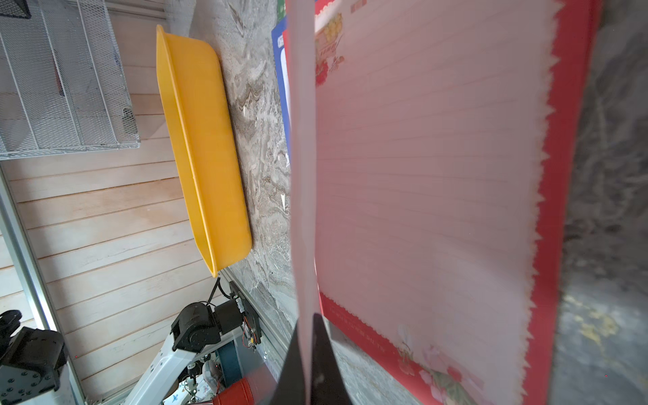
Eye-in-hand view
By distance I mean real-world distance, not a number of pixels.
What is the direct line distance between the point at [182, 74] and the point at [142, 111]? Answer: 50.6 centimetres
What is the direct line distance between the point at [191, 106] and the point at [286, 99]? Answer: 16.8 centimetres
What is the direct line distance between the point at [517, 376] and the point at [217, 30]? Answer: 43.7 centimetres
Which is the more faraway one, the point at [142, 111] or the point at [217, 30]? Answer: The point at [142, 111]
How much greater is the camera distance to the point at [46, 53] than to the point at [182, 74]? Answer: 22.7 centimetres
